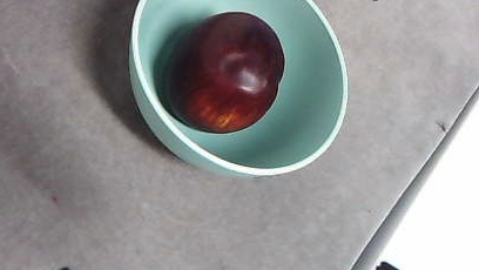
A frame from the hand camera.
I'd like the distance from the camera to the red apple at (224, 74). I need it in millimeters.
265 millimeters
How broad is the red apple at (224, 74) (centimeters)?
5.8 centimeters
